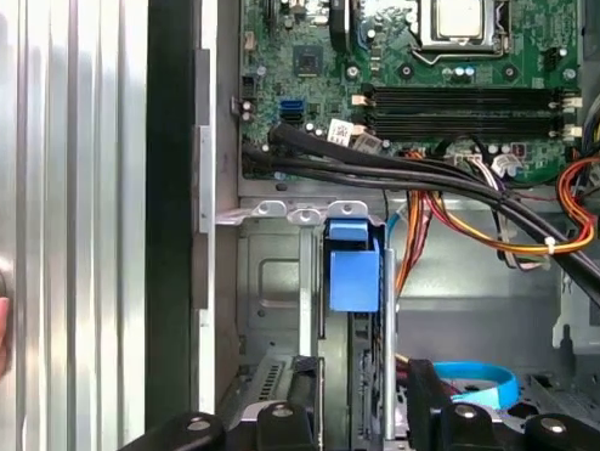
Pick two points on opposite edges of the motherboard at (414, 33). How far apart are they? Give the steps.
Physical size ~ 24.8 cm
Endpoints: (242, 30), (578, 36)
Size in pixels = sqrt((578 - 242)**2 + (36 - 30)**2) = 336 px
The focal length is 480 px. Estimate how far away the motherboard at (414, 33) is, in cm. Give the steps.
Distance = focal length * physical size / size in pixels = 480 * 24.8 / 336 = 35.4 cm
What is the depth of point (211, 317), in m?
0.201
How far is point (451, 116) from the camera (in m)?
0.345
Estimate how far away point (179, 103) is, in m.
0.194
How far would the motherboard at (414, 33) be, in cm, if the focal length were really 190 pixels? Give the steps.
Distance = focal length * physical size / size in pixels = 190 * 24.8 / 336 = 14.0 cm
